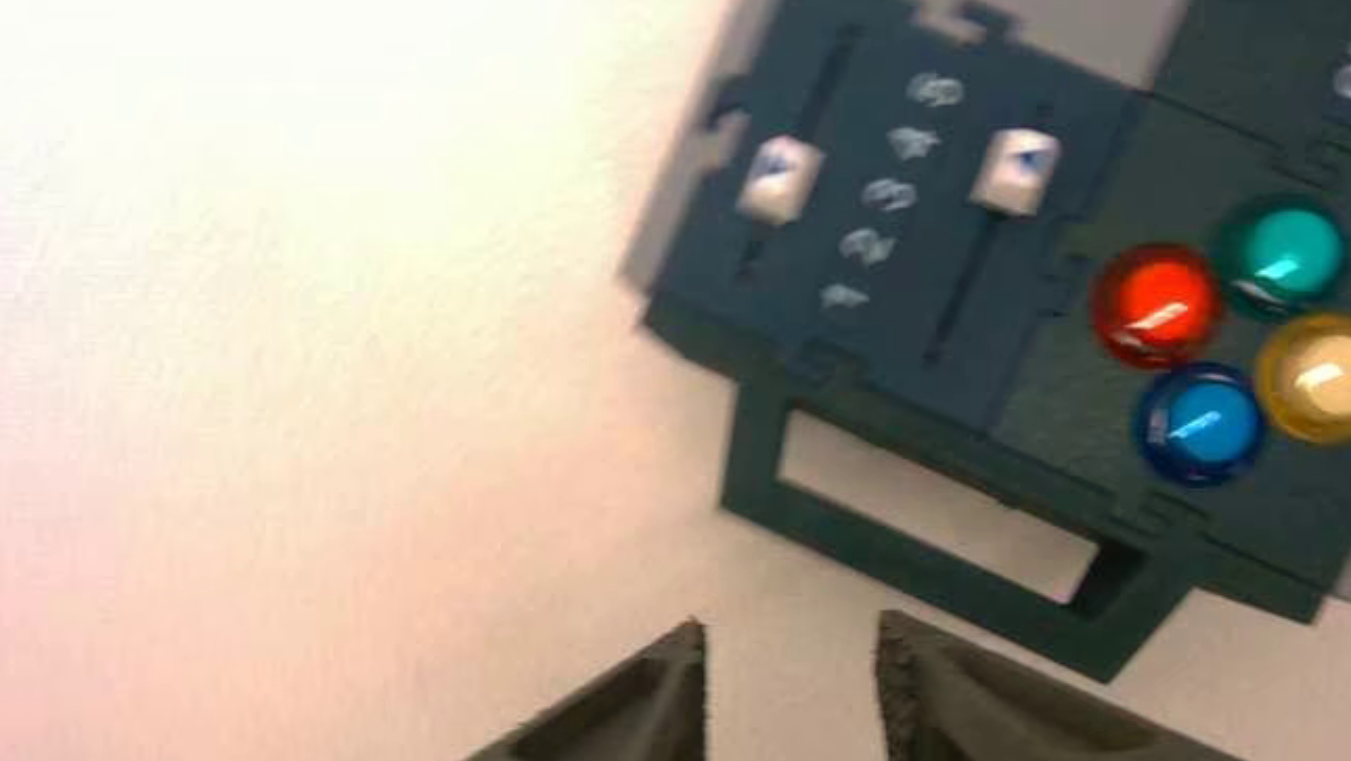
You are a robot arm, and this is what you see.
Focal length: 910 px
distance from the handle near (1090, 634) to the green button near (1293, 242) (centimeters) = 11
